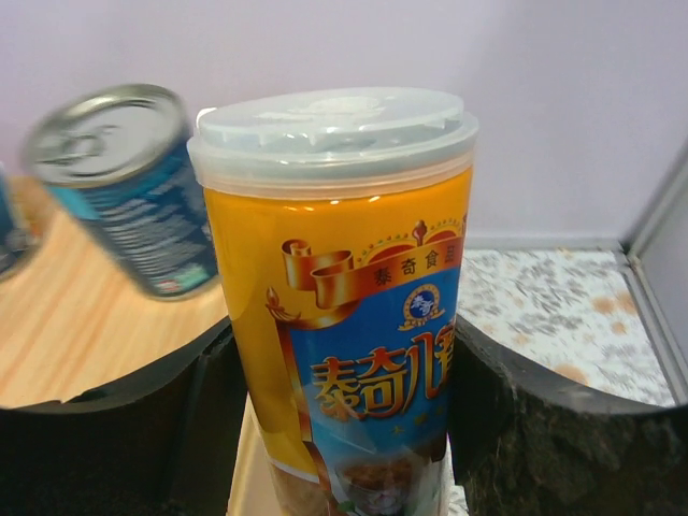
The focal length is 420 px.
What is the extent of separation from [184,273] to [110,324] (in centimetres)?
6.4

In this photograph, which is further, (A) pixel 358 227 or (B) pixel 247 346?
(B) pixel 247 346

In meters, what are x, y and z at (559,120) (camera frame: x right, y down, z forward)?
(0.285, -0.191, 0.561)

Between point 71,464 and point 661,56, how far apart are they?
0.659 meters

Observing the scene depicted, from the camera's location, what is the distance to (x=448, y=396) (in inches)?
4.49

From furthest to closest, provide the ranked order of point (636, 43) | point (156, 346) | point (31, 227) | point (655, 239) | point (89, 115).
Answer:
1. point (655, 239)
2. point (636, 43)
3. point (31, 227)
4. point (156, 346)
5. point (89, 115)

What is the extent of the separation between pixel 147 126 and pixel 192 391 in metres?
0.186

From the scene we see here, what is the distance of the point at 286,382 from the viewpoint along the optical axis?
9.6cm

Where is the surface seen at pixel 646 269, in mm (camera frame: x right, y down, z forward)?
(481, 10, 669)

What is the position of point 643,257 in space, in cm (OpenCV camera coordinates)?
(48.2, -0.9, 67.9)

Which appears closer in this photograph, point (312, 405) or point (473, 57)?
point (312, 405)

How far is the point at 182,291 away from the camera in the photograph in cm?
27.9

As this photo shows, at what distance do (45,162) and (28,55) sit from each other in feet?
1.566

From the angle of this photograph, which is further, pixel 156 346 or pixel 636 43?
pixel 636 43

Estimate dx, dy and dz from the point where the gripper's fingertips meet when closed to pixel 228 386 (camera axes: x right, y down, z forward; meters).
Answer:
(-0.031, 0.015, -0.037)

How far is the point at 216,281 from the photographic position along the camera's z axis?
11.42 inches

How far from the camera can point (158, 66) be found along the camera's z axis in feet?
1.782

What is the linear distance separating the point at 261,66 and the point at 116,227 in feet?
1.273

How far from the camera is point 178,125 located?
223mm

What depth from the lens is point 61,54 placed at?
1.771 ft

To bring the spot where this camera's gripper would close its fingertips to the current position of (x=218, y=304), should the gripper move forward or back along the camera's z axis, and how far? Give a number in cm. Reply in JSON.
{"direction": "forward", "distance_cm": 12.9}

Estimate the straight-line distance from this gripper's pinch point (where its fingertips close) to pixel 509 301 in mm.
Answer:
532

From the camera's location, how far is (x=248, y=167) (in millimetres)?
78

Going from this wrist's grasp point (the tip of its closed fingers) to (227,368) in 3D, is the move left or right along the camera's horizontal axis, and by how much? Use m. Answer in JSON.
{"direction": "left", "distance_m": 0.031}

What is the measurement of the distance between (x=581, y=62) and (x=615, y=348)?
37.1 cm

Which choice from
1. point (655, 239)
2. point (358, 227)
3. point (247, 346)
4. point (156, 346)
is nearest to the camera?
point (358, 227)

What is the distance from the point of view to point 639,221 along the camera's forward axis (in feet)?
2.236
